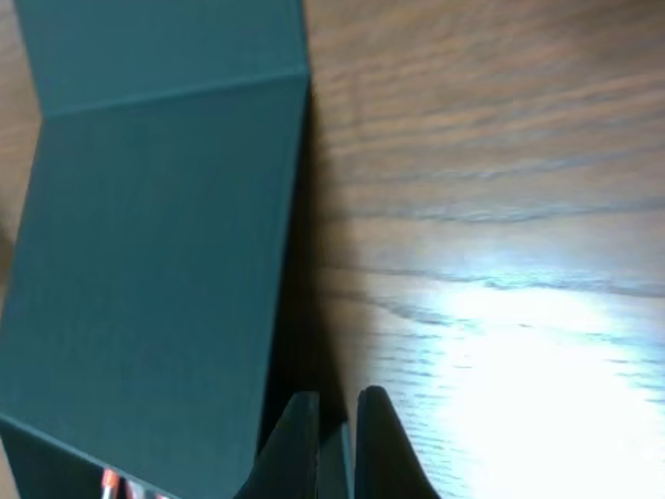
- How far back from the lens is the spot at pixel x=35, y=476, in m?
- ~0.305m
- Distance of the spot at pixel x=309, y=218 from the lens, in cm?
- ~22.5cm
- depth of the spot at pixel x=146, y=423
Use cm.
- ~21.3cm
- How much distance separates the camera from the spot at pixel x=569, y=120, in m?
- ~0.163m
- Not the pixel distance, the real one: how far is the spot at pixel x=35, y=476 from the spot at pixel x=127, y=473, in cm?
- ~14.2cm
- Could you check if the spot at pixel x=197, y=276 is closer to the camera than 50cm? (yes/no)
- yes
